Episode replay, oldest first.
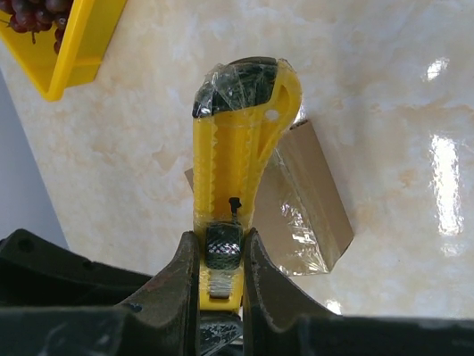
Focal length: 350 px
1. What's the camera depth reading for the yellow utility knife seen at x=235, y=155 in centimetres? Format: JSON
{"estimate_cm": 12.1}
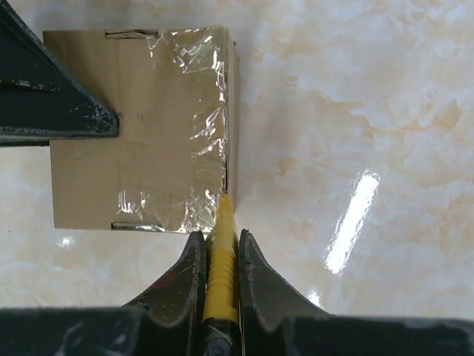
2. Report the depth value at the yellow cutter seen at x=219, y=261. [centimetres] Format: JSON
{"estimate_cm": 11.7}
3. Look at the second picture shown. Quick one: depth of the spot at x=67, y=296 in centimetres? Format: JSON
{"estimate_cm": 27.3}
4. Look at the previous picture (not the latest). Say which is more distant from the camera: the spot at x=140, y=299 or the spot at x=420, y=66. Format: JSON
{"estimate": "spot at x=420, y=66"}
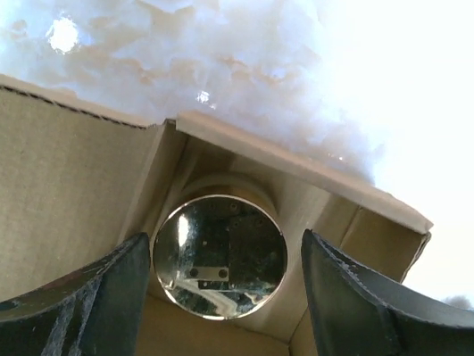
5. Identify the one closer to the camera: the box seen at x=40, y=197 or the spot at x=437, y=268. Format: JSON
{"estimate": "box seen at x=40, y=197"}
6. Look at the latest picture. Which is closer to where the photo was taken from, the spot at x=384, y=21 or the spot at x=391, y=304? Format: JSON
{"estimate": "spot at x=391, y=304"}
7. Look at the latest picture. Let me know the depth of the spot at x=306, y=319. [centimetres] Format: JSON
{"estimate_cm": 19.0}
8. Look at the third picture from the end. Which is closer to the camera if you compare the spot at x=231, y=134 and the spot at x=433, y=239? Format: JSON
{"estimate": "spot at x=231, y=134"}
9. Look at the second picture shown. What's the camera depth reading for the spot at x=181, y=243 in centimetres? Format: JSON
{"estimate_cm": 26.1}
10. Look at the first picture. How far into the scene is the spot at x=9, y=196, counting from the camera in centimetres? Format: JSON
{"estimate_cm": 61.3}
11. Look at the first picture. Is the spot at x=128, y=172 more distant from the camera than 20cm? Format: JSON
{"estimate": true}
